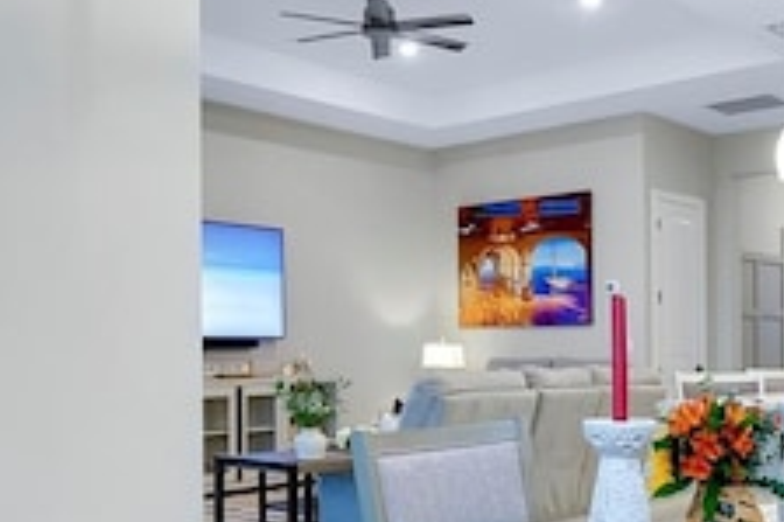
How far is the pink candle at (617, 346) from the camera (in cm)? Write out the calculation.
Edges: (618, 288), (620, 422)
Actual size ~ 18.0 cm
Size in pixels = sqrt((620 - 618)**2 + (422 - 288)**2) = 134 px
Focal length ~ 1010 px
Distance = focal length * actual size / size in pixels = 1010 * 18.0 / 134 = 135.7 cm
